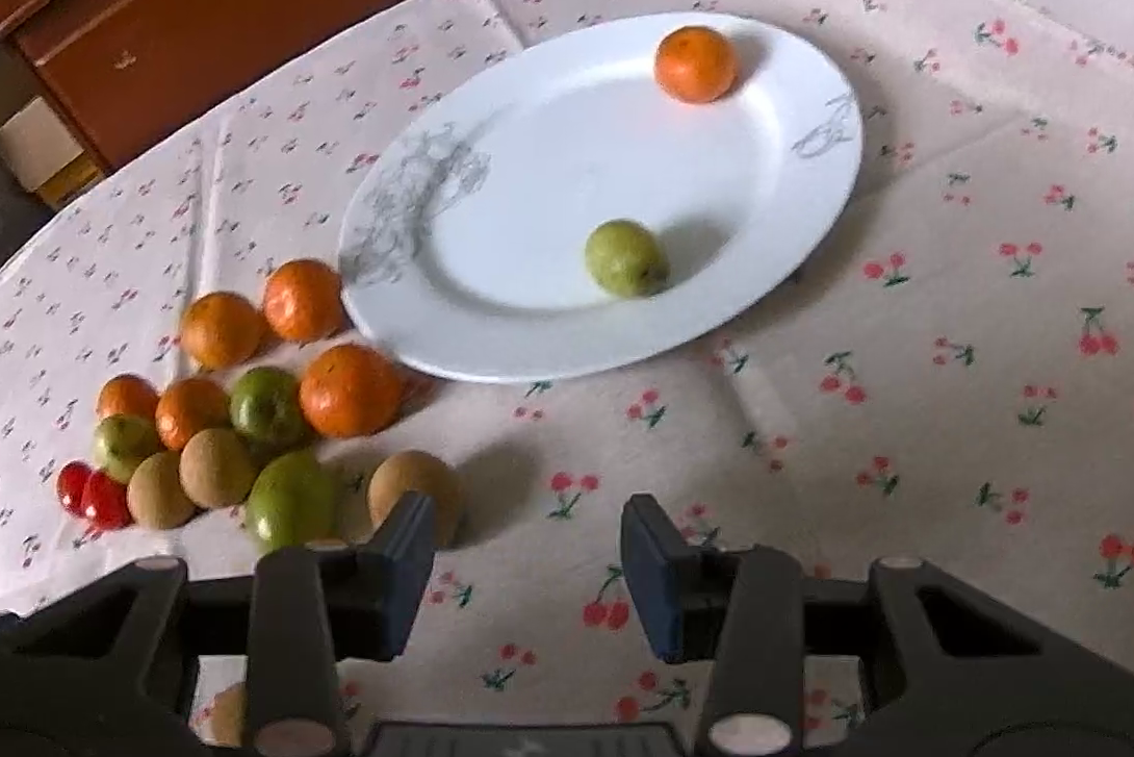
Input: How wide do my fingers need to spread to hold the green fruit seen at (626,261) in millimetres? No need to be exact.
Output: Roughly 26 mm.
Input: Report the depth value at the white plate seen at (470,224). Report lengths in millimetres. No need to be exact.
Output: Roughly 306 mm.
Input: Estimate the real-world distance between the white plate seen at (470,224) and the green fruit seen at (626,261). Report lengths in millimetres. No need to be exact.
Output: Somewhere around 94 mm.
